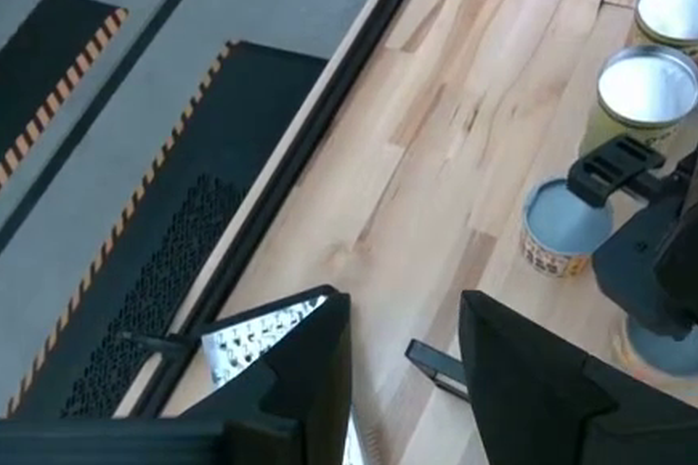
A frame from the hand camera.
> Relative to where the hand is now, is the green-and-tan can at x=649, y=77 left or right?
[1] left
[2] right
2
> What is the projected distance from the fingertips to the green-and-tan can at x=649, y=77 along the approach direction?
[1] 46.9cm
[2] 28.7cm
2
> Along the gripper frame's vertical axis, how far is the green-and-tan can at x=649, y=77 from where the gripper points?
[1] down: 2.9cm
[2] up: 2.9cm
2
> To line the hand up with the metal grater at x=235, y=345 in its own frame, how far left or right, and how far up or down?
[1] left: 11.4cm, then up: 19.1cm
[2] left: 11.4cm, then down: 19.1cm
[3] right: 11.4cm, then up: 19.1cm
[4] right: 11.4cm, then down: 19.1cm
2
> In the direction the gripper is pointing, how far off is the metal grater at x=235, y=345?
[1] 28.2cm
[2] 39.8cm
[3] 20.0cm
1
